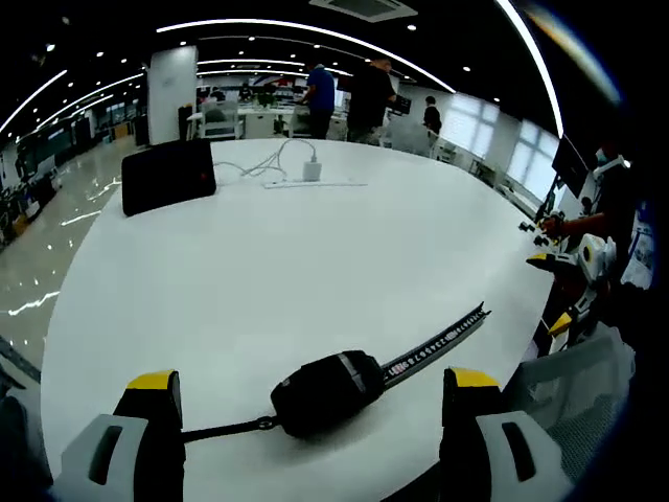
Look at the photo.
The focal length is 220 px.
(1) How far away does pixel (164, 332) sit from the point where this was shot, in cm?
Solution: Maybe 19.0cm.
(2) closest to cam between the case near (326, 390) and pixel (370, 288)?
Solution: The case near (326, 390) is the nearer one.
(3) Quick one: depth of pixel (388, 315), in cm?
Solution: Close to 26.7cm.
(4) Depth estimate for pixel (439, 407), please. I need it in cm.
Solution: Maybe 18.3cm.
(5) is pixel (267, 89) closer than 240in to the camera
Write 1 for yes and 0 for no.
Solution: 1
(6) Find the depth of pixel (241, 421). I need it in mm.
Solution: Estimated at 150mm.
